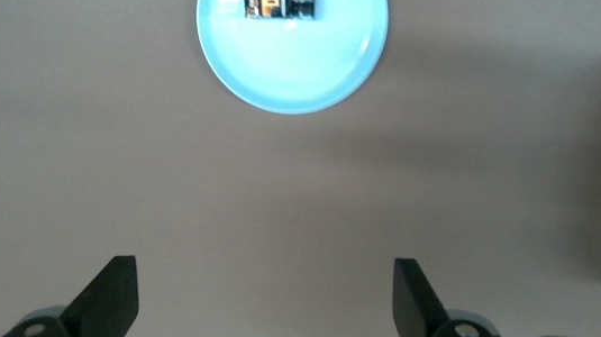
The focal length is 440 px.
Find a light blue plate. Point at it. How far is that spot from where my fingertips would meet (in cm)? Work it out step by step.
Where the fingertips would meet: pixel (264, 281), depth ≈ 16.4 cm
Light blue plate: pixel (290, 66), depth ≈ 44.5 cm
Ahead = object depth − fingertip depth = 44.5 − 16.4 = 28.1 cm
Right of the fingertips ≈ 0.8 cm
Down from the fingertips ≈ -11.4 cm
Distance = √(ahead² + right² + down²) = √(28.1² + 0.8² + (-11.4)²) = 30.3 cm
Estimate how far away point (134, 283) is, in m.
0.149
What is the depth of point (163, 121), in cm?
47.0
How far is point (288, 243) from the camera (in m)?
0.498
